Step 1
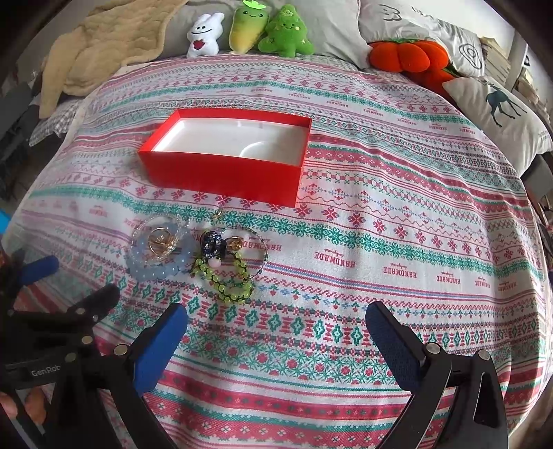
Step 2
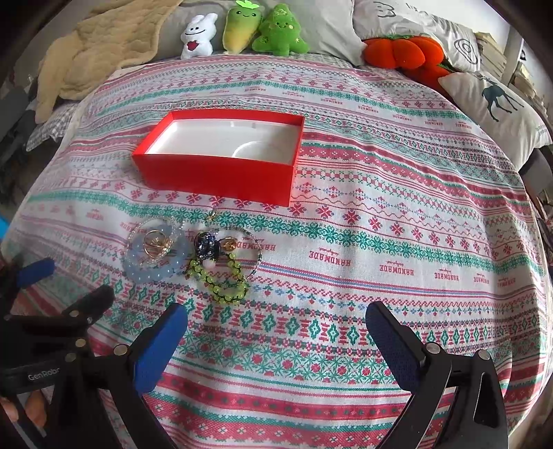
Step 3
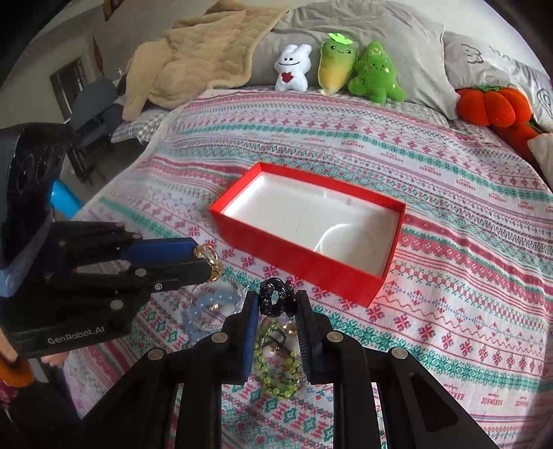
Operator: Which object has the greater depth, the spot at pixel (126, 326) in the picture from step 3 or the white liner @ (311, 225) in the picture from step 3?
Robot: the white liner @ (311, 225) in the picture from step 3
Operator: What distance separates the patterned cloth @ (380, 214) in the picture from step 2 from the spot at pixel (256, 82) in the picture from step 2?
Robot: 13.2 inches
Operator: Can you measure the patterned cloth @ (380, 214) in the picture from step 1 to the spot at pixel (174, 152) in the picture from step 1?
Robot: 8.9 inches
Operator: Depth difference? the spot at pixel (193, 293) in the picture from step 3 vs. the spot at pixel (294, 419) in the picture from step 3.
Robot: 3.6 inches
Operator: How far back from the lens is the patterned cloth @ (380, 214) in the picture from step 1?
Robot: 8.6 inches
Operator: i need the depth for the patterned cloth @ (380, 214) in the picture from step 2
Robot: 8.5 inches
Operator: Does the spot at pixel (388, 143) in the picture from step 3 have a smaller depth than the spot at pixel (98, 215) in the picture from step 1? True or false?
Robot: false
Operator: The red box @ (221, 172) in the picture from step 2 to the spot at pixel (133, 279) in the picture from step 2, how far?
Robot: 5.4 inches
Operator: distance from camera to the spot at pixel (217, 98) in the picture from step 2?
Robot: 11.8 inches
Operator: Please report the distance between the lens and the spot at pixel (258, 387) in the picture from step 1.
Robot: 5.1 inches
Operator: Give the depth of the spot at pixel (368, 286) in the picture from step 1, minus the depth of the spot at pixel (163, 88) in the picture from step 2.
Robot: -6.1 inches
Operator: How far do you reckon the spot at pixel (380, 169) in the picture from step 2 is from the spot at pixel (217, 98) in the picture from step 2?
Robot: 11.5 inches
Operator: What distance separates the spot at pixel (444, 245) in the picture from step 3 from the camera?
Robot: 7.5 inches
